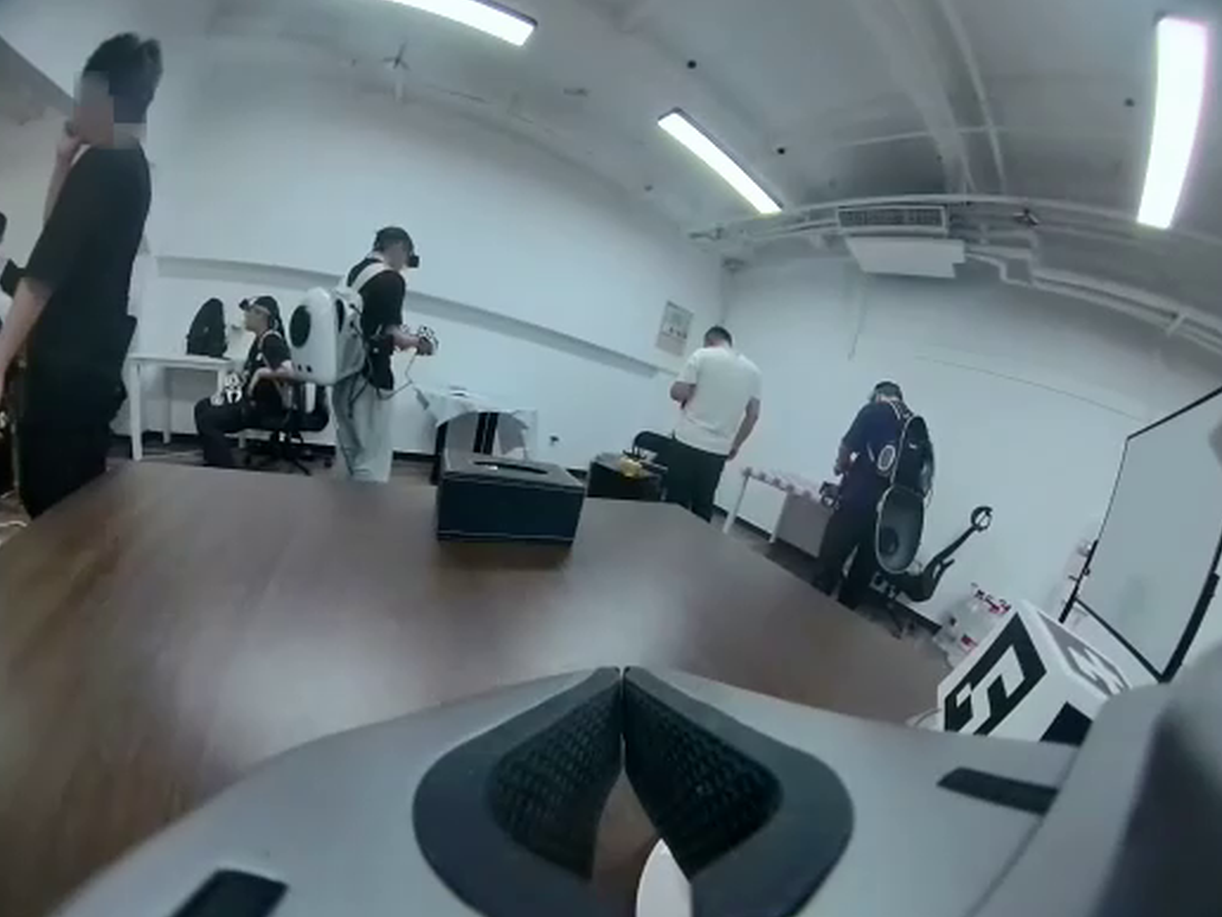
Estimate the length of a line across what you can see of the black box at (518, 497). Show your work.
Actual size ≈ 20.2 cm
Opposite edges: (436, 494), (581, 500)
Apparent size = sqrt((581 - 436)^2 + (500 - 494)^2) = 145 px
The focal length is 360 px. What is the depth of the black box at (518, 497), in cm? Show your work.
Distance = focal length * actual size / apparent size = 360 * 20.2 / 145 = 50.2 cm
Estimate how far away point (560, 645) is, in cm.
34.2
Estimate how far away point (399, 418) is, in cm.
231.1
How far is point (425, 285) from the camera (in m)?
2.18
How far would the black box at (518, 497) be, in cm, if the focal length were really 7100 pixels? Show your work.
Distance = focal length * actual size / apparent size = 7100 * 20.2 / 145 = 989.1 cm
